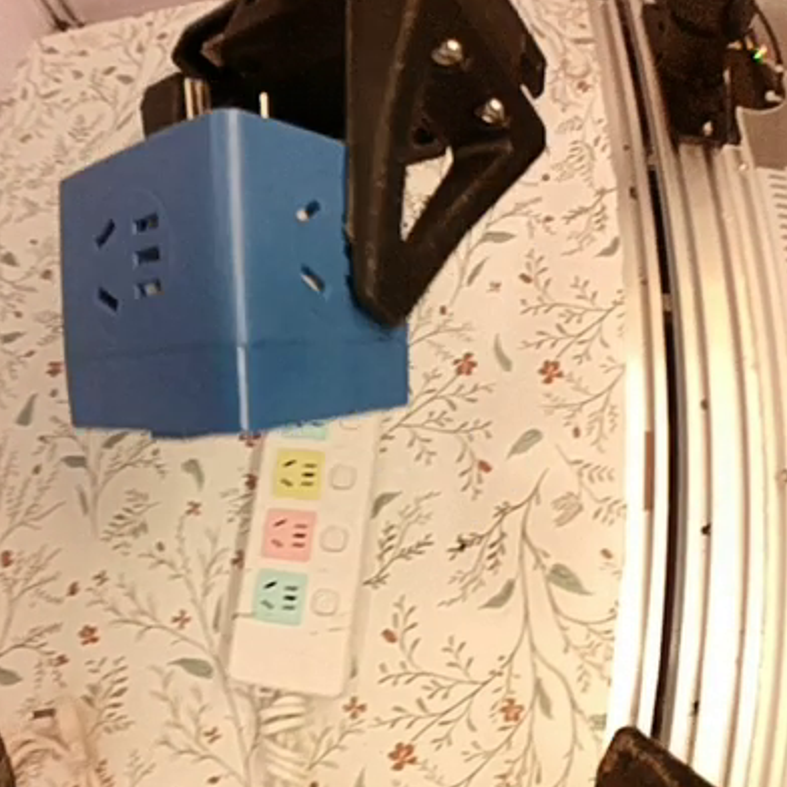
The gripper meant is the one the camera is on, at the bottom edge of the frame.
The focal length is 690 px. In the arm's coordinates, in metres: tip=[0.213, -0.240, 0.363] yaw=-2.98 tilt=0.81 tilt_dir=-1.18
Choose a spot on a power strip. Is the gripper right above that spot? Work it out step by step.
Power strip: pixel (306, 547)
Where the gripper would land: (430, 687)
Error right in the image ≈ -0.077 m
Error up in the image ≈ 0.095 m
Image right, in the arm's axes = (cos(yaw), sin(yaw)) = (cos(-2.98), sin(-2.98)) = (-0.987, -0.161)
Image up, in the arm's axes = (-sin(yaw), cos(yaw)) = (0.161, -0.987)
Move = error right * image right + error up * image up = -0.077 * (-0.987, -0.161) + 0.095 * (0.161, -0.987) = (0.091, -0.081) m
Target = tip + move = (0.213, -0.240) + (0.091, -0.081) = (0.304, -0.321) m
Length of the move = sqrt(0.091^2 + (-0.081)^2) = 0.122 m
Lined up (within 0.02 m)? 0.122 >= 0.02, so no
